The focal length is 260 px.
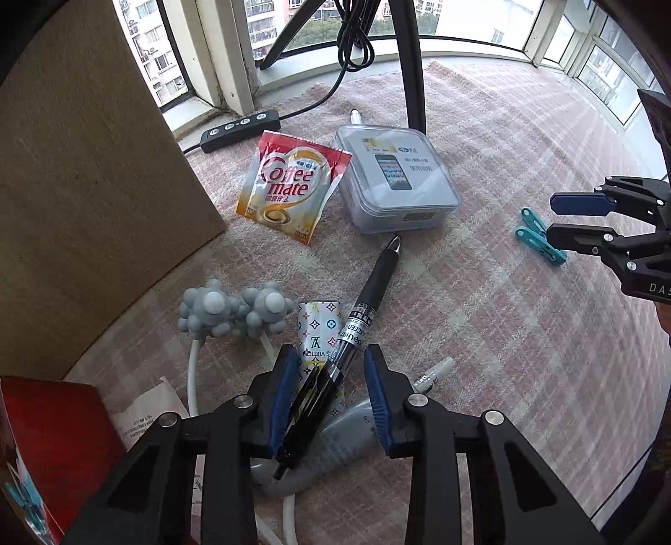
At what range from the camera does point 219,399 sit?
123 mm

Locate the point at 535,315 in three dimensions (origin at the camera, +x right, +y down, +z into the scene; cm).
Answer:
(14.4, 2.2, 13.9)

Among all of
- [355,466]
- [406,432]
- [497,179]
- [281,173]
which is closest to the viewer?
[406,432]

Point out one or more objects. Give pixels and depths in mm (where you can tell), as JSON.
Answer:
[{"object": "black pen", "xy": [361, 319], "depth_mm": 123}, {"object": "knobbly grey massager", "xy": [231, 310], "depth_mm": 104}, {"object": "red box", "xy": [55, 432]}, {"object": "grey tube", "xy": [348, 432], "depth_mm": 104}, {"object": "clear plastic box", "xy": [394, 180]}, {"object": "creamer sachet", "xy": [289, 189], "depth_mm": 143}]

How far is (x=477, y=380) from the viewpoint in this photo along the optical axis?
12.6 cm

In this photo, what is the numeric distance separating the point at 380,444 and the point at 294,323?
82mm

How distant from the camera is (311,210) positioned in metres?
0.141

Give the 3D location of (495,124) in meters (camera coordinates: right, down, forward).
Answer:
(0.186, -0.180, 0.205)

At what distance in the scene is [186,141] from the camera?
18.3 cm

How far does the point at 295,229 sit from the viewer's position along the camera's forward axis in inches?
5.80

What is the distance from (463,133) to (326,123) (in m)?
0.132

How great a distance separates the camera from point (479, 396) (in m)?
0.123

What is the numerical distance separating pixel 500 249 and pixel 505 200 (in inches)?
2.04

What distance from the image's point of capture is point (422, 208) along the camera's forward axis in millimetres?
129

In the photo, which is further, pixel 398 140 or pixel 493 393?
pixel 398 140

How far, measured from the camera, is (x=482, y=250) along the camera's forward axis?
15.3cm

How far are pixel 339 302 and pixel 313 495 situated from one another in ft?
0.364

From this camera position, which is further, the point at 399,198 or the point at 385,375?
the point at 399,198
